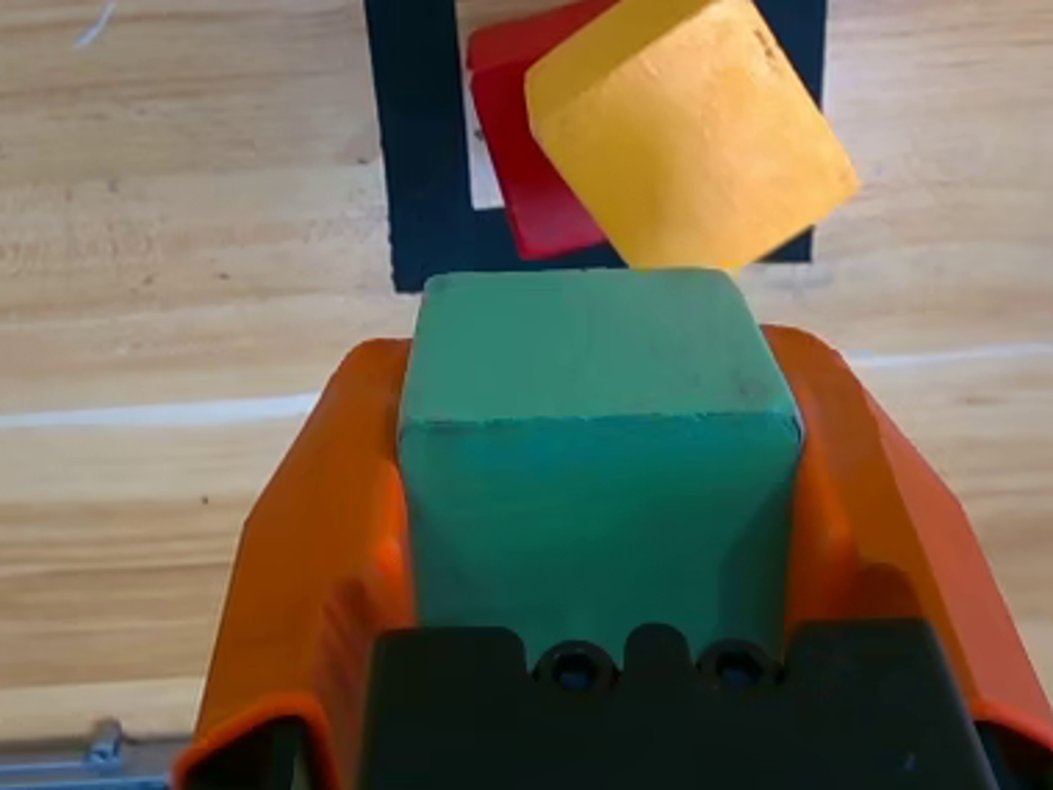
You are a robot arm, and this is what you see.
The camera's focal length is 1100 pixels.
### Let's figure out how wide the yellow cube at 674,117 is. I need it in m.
0.038

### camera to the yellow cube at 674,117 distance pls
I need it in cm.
16.9

